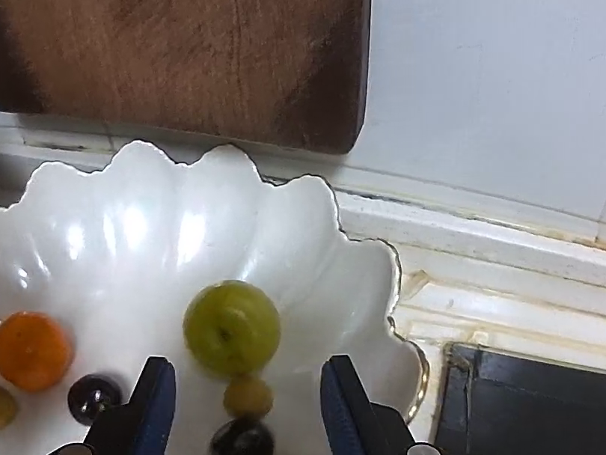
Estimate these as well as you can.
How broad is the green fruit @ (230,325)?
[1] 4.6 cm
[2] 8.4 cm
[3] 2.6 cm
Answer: 1
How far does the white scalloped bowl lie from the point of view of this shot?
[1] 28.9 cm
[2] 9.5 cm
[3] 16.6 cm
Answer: 1
